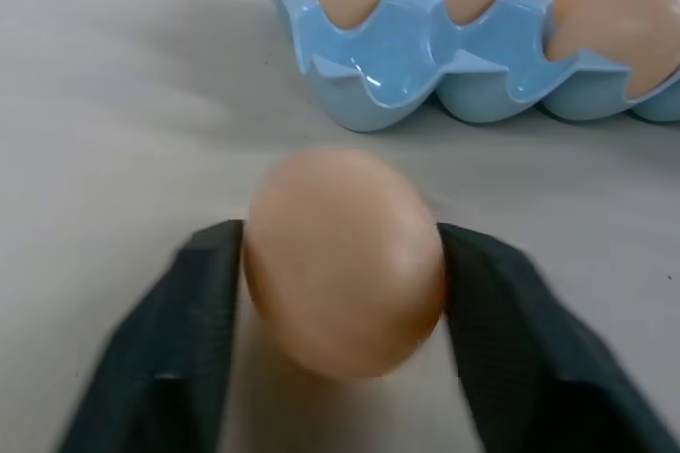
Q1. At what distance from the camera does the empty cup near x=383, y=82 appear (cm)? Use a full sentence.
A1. The empty cup near x=383, y=82 has a depth from the camera of 15.4 centimeters.

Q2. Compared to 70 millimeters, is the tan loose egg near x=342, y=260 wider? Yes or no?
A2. No

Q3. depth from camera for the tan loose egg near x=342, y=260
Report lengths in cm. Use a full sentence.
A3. Relative to the camera, the tan loose egg near x=342, y=260 sits at a depth of 8.4 centimeters.

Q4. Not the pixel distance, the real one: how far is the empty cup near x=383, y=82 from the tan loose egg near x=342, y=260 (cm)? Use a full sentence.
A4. A straight line from the empty cup near x=383, y=82 to the tan loose egg near x=342, y=260 would be 8.9 centimeters long.

